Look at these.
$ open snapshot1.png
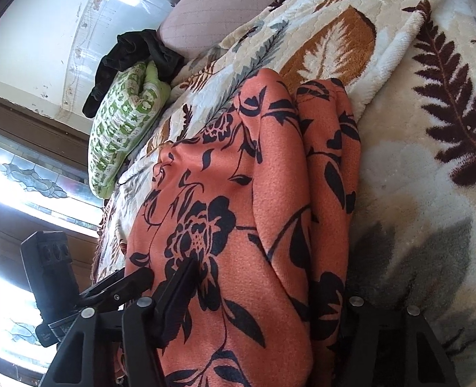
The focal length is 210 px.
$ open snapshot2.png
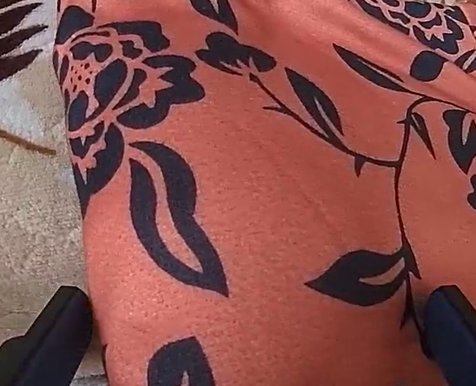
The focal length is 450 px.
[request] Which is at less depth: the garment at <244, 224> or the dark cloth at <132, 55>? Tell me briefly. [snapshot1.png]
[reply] The garment is closer.
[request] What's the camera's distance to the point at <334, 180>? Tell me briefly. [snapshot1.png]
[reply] It's about 8.3 cm away.
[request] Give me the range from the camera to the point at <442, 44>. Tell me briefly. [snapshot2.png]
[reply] I'd say 18.1 cm.
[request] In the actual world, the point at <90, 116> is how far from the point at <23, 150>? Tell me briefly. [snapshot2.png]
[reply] It's about 4.8 cm.
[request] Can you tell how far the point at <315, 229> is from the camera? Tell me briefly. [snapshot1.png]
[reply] It's about 7.9 cm away.
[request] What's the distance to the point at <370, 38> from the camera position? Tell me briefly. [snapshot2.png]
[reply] Maybe 16.7 cm.
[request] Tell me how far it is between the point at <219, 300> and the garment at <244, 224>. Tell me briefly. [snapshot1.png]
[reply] Around 3.6 cm, point to point.
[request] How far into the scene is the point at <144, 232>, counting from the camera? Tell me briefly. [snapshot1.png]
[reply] Close to 18.1 cm.
